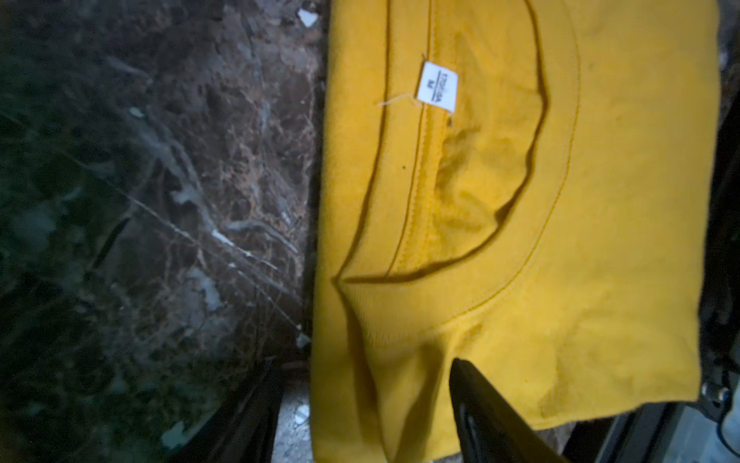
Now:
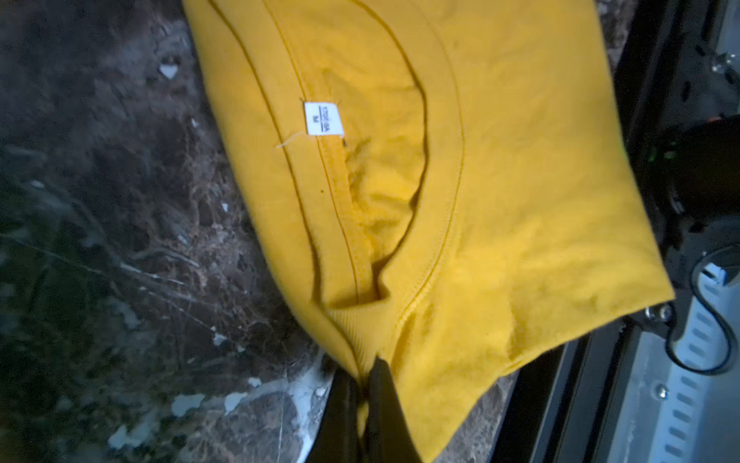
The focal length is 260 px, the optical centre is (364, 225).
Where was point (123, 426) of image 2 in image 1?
[180, 423]
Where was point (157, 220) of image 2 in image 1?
[263, 188]
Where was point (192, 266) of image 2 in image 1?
[291, 250]
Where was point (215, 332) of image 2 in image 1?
[300, 332]
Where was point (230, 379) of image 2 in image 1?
[305, 387]
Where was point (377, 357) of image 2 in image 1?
moved
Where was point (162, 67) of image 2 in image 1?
[301, 12]
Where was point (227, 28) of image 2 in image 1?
out of view
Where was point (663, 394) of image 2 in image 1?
out of view
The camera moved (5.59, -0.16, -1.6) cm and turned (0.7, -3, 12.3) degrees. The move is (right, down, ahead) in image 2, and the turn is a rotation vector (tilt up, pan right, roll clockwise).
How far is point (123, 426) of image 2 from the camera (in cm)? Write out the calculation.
In image 1: (180, 423)
Lens distortion: small, but non-square pixels can throw off triangulation
Depth ≈ 10.6 cm
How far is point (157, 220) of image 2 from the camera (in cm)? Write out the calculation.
In image 1: (263, 188)
Lens distortion: small
With the camera's turn undone = (263, 188) rotated by (-0.7, 3, -12.3) degrees = (273, 212)
Disparity in x = 273 - 157 = 116 px
Pixels from centre = 273 - 364 = -91 px
Depth = (focal length × move right - pixels from centre × move ahead) / disparity = (260 × 5.59 - (-91) × (-1.6)) / 116 = (1453.4 - 145.6) / 116 = 1307.8 / 116 = 11.3 cm
